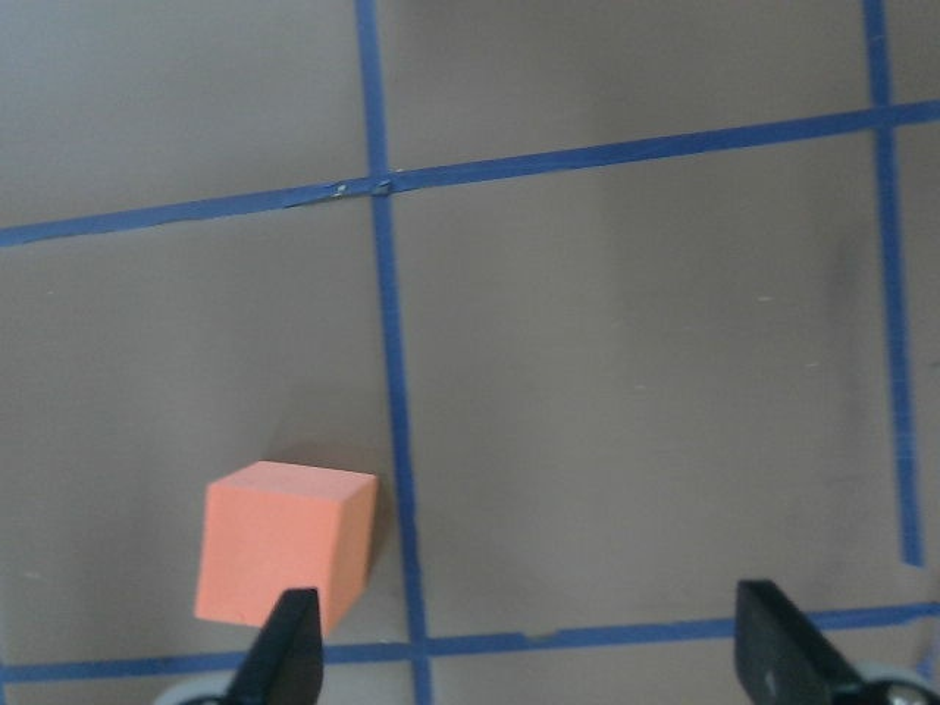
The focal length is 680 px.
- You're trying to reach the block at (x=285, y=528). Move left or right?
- left
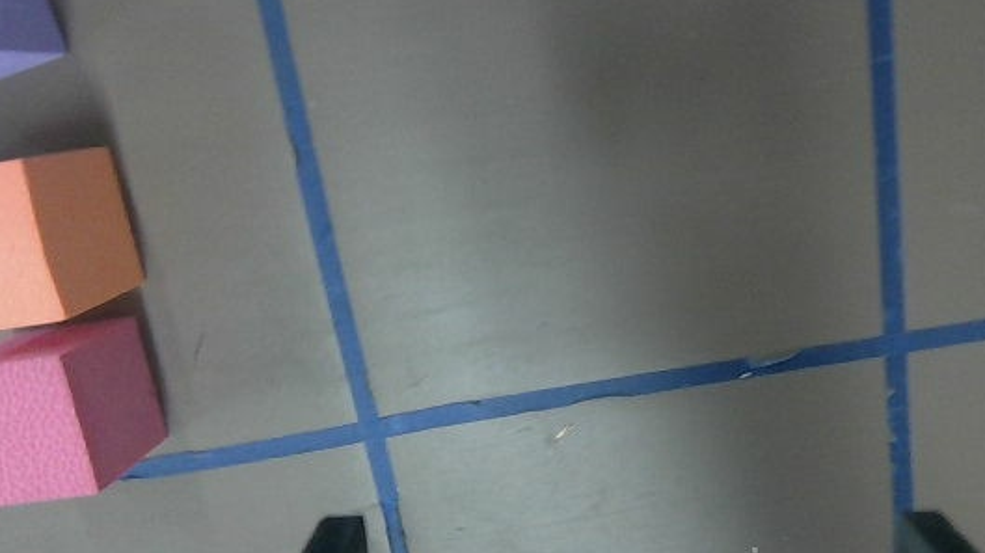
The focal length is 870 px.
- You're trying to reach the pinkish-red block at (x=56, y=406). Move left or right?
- left
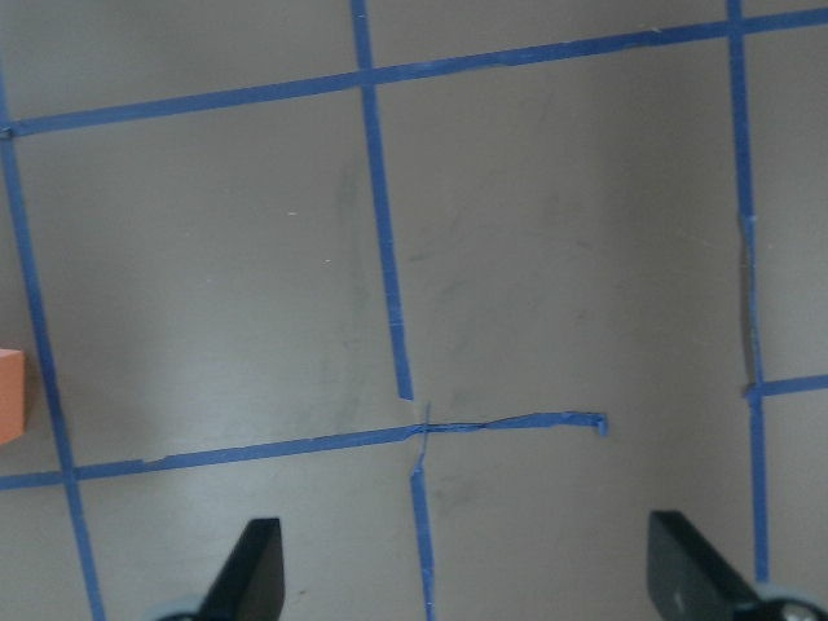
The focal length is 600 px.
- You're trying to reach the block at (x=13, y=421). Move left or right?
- left
